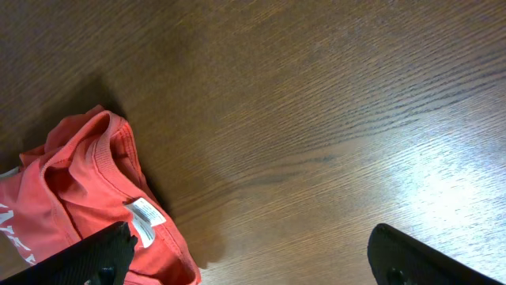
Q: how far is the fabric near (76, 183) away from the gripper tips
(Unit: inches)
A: I'd put it at 7.4in.
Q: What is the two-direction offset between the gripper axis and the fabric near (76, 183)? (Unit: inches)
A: Move 5.8in left and 1.9in down.
